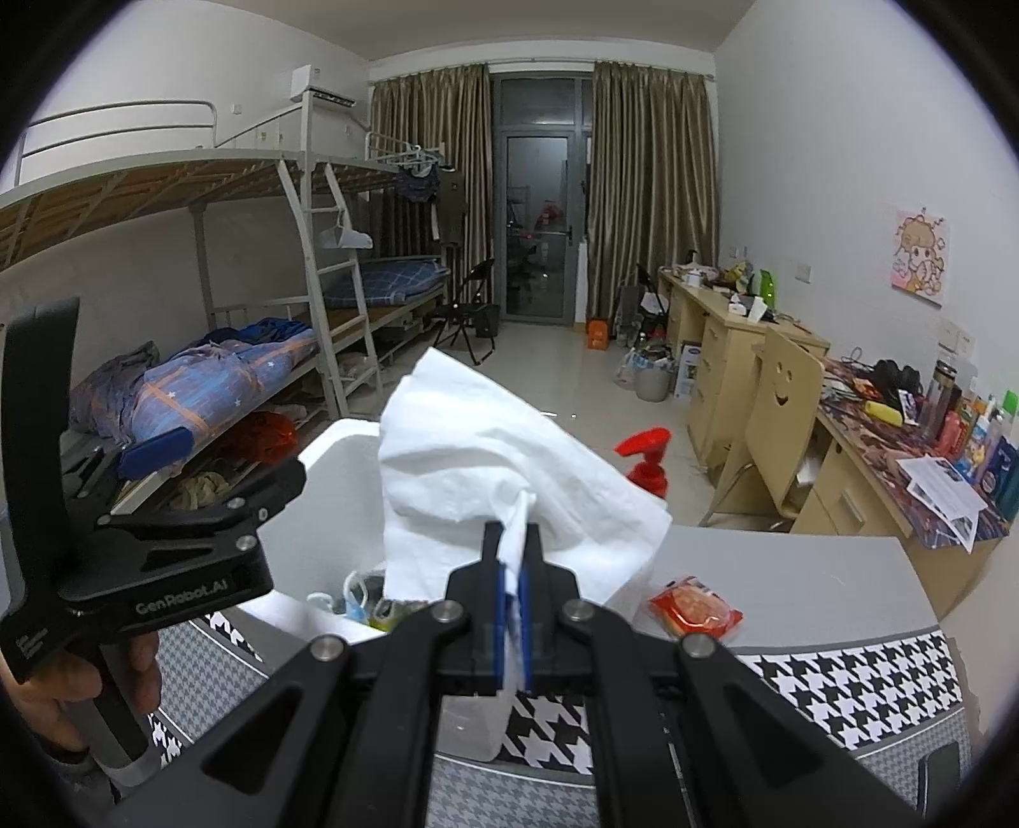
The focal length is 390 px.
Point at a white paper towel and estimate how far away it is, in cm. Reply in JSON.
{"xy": [469, 455], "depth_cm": 12.6}
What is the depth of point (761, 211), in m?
1.944
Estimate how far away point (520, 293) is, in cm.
378.3
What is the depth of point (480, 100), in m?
2.646
